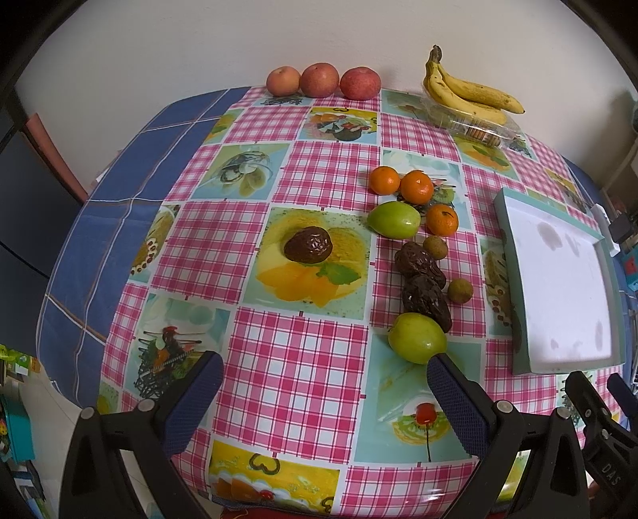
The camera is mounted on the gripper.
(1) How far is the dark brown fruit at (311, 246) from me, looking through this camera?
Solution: I'd say 0.21m.
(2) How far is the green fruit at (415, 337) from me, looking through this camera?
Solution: I'd say 0.17m.
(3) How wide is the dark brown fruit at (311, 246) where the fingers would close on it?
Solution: Around 0.04m, I'd say.
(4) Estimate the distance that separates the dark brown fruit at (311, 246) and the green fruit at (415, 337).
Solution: About 0.12m, straight-line.
